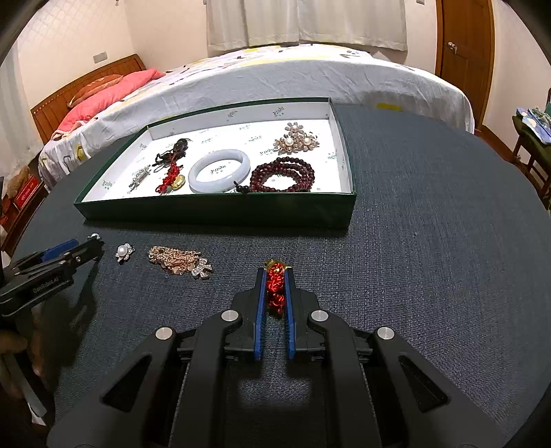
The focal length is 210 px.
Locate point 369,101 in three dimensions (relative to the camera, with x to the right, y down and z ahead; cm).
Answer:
(21.1, -27.2, 38.7)

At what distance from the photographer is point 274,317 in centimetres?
11.8

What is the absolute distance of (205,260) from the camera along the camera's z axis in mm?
147

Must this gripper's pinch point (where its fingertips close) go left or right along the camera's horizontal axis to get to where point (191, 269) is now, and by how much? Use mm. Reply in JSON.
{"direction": "left", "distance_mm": 63}

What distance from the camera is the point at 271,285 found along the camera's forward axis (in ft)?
0.383

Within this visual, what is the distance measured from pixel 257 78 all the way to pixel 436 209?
1.462 feet

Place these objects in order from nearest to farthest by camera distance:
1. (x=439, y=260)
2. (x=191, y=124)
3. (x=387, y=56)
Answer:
1. (x=439, y=260)
2. (x=191, y=124)
3. (x=387, y=56)

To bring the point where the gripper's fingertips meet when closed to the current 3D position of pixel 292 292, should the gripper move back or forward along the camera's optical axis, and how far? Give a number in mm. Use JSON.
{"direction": "back", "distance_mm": 36}

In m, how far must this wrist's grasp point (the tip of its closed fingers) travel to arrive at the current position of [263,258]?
0.023

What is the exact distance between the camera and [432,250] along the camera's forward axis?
131 mm

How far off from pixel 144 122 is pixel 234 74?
1.033ft

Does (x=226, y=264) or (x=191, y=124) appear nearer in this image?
(x=226, y=264)

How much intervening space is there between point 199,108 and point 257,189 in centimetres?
41.7

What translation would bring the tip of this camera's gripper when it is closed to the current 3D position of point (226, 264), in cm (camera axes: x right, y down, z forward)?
(-3.6, -0.6, 1.8)

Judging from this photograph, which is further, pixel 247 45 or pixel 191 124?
pixel 247 45

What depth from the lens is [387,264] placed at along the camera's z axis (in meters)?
0.131

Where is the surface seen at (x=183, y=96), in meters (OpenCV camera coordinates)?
(-0.243, -0.331, 0.450)

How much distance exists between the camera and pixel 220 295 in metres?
0.132

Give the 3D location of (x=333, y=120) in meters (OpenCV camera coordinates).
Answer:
(0.071, -0.126, 0.234)

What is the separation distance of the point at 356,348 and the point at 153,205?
175 millimetres

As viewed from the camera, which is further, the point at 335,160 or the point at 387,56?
the point at 387,56

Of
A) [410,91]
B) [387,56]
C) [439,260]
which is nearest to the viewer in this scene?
[439,260]

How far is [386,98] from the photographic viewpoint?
0.373 meters

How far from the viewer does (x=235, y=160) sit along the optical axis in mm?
232

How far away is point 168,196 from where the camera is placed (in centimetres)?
14.8

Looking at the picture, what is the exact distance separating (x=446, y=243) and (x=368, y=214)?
7.5 cm

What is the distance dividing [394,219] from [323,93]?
37.1 cm
